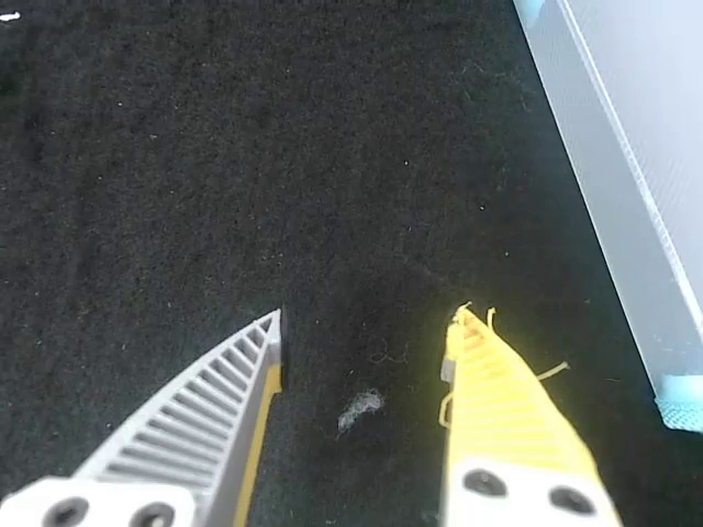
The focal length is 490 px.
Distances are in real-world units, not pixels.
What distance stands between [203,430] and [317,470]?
0.11 meters

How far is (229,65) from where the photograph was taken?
10.10 inches

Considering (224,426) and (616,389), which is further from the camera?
(616,389)

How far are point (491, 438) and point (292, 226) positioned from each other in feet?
0.49

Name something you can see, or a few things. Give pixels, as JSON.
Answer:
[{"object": "pouch", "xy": [637, 165]}]

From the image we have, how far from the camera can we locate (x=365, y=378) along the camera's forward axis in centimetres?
19.9

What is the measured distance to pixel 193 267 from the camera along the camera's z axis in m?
0.22

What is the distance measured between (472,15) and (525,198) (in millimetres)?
106

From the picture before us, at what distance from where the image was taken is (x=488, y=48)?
249 mm

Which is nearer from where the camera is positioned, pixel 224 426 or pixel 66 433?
pixel 224 426

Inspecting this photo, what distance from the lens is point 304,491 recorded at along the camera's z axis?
186mm

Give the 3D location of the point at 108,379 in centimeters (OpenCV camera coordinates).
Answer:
(-10.1, 4.9, 20.6)

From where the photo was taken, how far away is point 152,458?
0.09 m

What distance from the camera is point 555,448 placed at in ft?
0.29

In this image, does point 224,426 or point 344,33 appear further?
point 344,33

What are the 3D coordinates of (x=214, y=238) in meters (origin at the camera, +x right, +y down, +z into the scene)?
(-0.062, -0.010, 0.225)

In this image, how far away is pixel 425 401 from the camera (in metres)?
0.19

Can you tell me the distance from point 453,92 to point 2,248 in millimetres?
224
